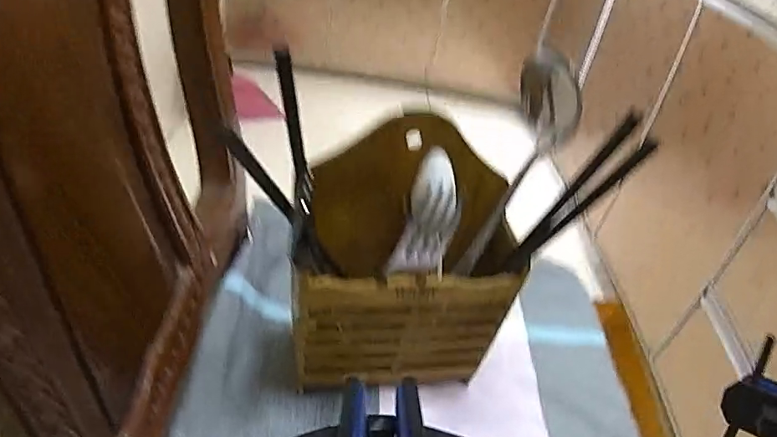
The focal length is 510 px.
Trimming the image from the bottom edge upward, which of the white spoon at 434,199 or the metal spoon at 549,90 stays visible longer?
the metal spoon

Suppose the gripper picks items starting from the bottom of the frame and working up. Which of the white spoon at 434,199 or the metal spoon at 549,90 does it pick first?
the white spoon

